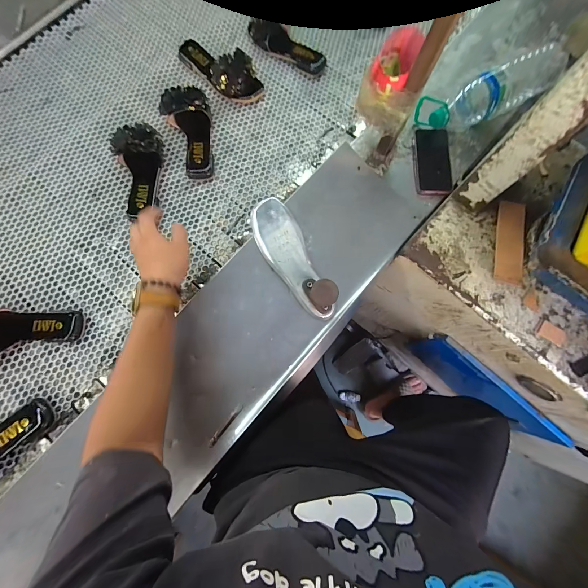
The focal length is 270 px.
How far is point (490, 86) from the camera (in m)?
0.57
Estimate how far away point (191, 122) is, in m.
0.59
